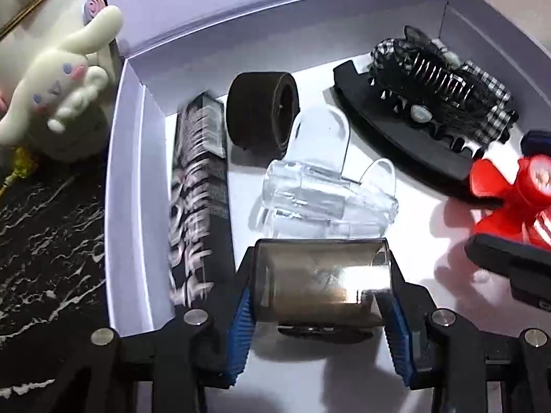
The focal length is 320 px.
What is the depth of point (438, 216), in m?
0.149
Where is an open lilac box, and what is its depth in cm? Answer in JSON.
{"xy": [124, 186], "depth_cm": 11.9}
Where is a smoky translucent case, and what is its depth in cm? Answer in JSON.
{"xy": [323, 280], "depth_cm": 9.2}
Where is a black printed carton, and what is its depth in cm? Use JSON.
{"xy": [199, 197], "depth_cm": 13.8}
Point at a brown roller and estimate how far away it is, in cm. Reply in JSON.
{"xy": [262, 109], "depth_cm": 14.4}
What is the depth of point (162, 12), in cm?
15.1
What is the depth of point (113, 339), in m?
0.063
